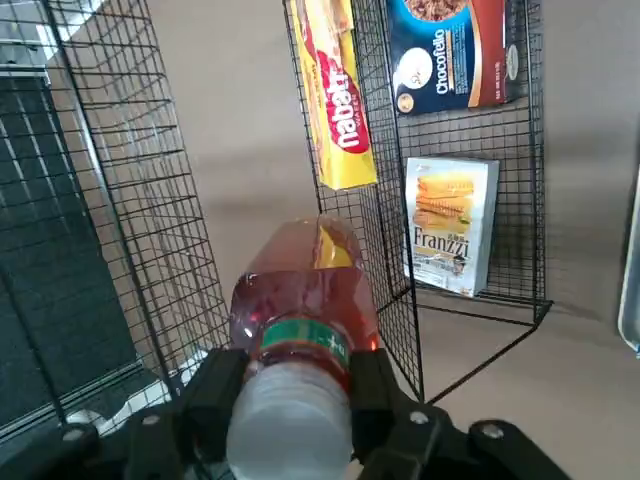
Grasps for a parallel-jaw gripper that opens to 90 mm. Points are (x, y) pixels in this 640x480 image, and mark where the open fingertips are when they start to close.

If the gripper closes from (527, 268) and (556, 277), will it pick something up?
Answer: Yes

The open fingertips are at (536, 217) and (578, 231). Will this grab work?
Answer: No

